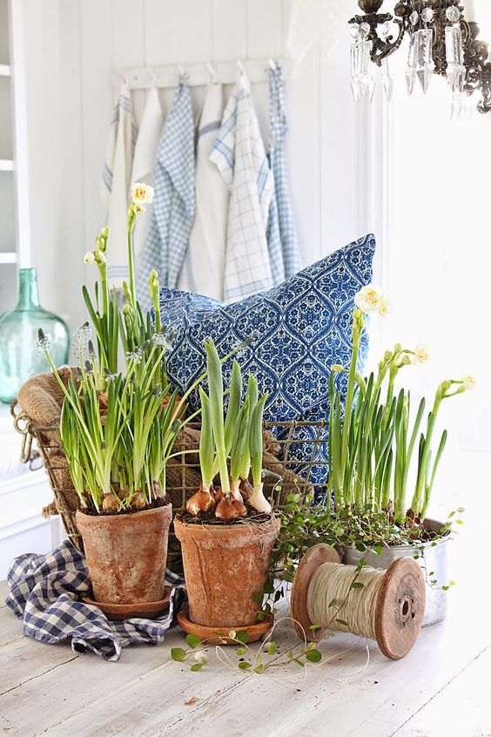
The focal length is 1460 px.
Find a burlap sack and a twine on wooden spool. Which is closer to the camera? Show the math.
Burlap sack: at (177, 469), depth ~ 201.0 cm
Twine on wooden spool: at (359, 605), depth ~ 172.7 cm
Depths: 172.7 < 201.0
Closer to the camera: twine on wooden spool
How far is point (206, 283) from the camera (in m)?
3.553
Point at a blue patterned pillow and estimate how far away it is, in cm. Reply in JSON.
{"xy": [277, 333], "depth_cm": 219.5}
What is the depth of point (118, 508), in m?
1.848
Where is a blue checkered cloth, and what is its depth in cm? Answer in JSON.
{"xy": [170, 199], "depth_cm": 362.0}
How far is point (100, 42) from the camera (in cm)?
375.6
